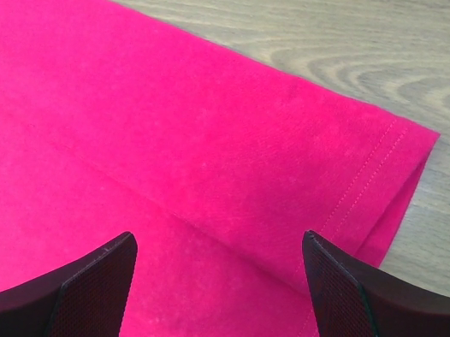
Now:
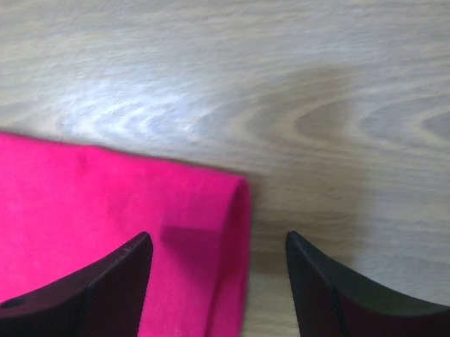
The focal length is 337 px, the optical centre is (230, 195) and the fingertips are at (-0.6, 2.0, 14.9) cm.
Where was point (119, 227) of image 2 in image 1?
[303, 150]
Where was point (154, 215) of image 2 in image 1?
[339, 146]
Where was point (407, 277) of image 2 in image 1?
out of view
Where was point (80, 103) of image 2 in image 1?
[303, 43]
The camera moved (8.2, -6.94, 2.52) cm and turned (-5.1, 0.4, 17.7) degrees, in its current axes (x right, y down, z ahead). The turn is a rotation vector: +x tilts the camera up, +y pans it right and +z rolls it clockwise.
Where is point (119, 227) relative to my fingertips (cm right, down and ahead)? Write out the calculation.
In image 1: (303, 150)
Lens distortion: small
With the camera's turn undone = (303, 150) rotated by (5.1, -0.4, -17.7) degrees = (280, 99)
Disparity in x = 280 − 119 = 161 px
Pixels from centre = 280 − 230 = 50 px
Depth = (focal length × move right − pixels from centre × move ahead) ÷ disparity = (337 × 8.2 − 50 × 2.52) ÷ 161 = (2763.4 − 126) ÷ 161 = 2637.4 ÷ 161 = 16.4 cm
Right of the camera = (x − centre x) × depth ÷ focal length = (119 − 230) × 16.4 ÷ 337 = -5.4 cm
Down from the camera = (y − centre y) × depth ÷ focal length = (227 − 195) × 16.4 ÷ 337 = 1.6 cm
Offset = (right, down, depth) − fingertips = (-5.4, 1.6, 16.4) − (-0.6, 2.0, 14.9) = (-4.8, -0.4, 1.5) cm
Between the fingers? maybe
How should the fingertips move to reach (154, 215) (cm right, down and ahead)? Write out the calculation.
In image 1: (339, 146)
Lens distortion: small
With the camera's turn undone = (339, 146) rotated by (5.1, -0.4, -17.7) degrees = (314, 84)
Disparity in x = 314 − 154 = 160 px
Pixels from centre = 314 − 230 = 84 px
Depth = (focal length × move right − pixels from centre × move ahead) ÷ disparity = (337 × 8.2 − 84 × 2.52) ÷ 160 = (2763.4 − 211.68) ÷ 160 = 2551.72 ÷ 160 = 15.9 cm
Right of the camera = (x − centre x) × depth ÷ focal length = (154 − 230) × 15.9 ÷ 337 = -3.6 cm
Down from the camera = (y − centre y) × depth ÷ focal length = (215 − 195) × 15.9 ÷ 337 = 0.9 cm
Offset = (right, down, depth) − fingertips = (-3.6, 0.9, 15.9) − (-0.6, 2.0, 14.9) = (-3.0, -1.1, 1.0) cm
Between the fingers? maybe
